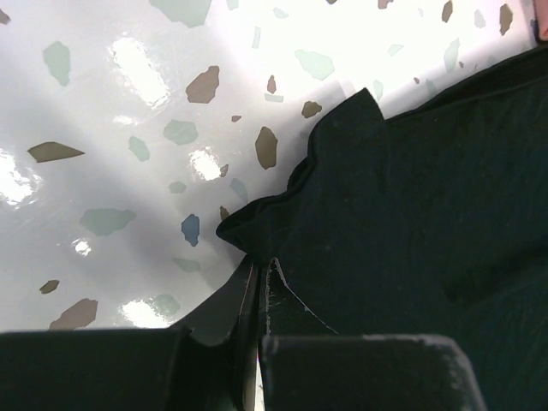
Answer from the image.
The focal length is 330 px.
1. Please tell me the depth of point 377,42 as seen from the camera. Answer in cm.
19.0cm
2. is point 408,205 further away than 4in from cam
Yep
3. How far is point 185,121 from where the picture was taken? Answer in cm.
15.4cm
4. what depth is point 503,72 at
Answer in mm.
231mm
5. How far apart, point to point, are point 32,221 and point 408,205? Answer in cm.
20.3cm
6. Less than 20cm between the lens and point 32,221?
Yep
